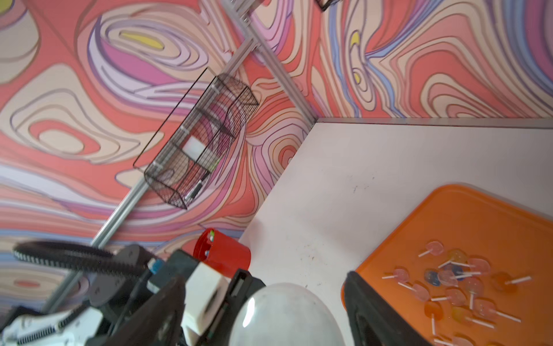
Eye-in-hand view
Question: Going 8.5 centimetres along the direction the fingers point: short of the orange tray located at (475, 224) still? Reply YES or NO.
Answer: YES.

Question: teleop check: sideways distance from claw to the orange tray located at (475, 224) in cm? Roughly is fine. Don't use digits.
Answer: Right thirty-five centimetres.

